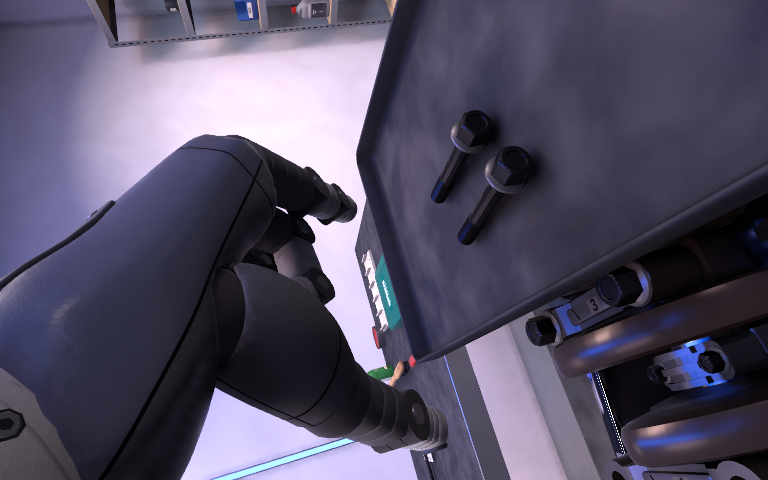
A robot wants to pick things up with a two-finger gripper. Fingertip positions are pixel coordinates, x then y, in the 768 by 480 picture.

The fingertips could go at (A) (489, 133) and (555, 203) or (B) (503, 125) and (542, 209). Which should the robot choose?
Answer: B

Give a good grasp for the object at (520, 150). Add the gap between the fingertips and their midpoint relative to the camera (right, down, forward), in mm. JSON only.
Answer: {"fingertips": [[503, 115], [537, 227]], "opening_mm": 53, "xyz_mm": [60, -31, 199]}

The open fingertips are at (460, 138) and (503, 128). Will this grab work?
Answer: No

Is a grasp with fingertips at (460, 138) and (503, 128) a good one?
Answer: No

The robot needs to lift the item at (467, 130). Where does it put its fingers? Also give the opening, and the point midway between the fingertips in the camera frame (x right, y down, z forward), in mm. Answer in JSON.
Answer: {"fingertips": [[468, 104], [497, 160]], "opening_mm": 38, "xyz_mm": [49, -53, 222]}

